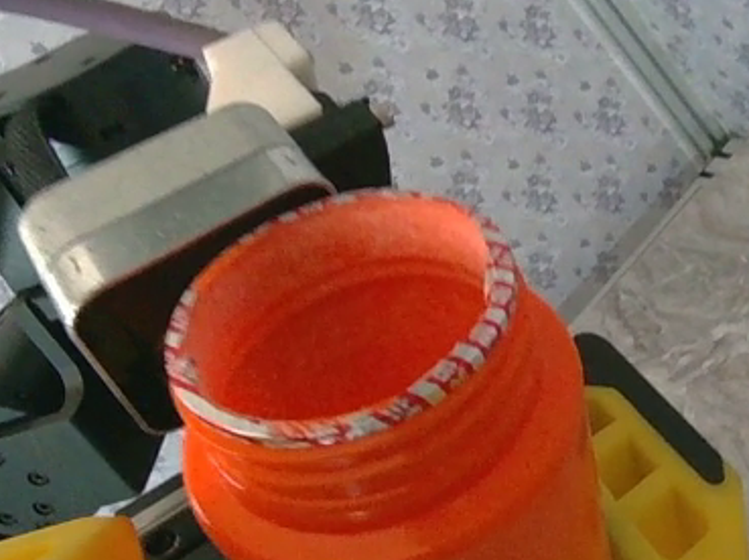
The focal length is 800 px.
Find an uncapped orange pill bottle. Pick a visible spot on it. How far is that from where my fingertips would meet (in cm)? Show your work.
Where the fingertips would meet: pixel (470, 550), depth: about 9.3 cm
Uncapped orange pill bottle: pixel (396, 512), depth: about 7.3 cm
Ahead = object depth - fingertip depth = 7.3 - 9.3 = -2.0 cm
Right of the fingertips: about -0.7 cm
Down from the fingertips: about -1.1 cm
Straight-line distance = sqrt(ahead^2 + right^2 + down^2) = sqrt((-2.0)^2 + (-0.7)^2 + (-1.1)^2) = 2.4 cm
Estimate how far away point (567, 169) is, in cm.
86.6
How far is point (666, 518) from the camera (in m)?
0.13
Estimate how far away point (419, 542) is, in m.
0.07
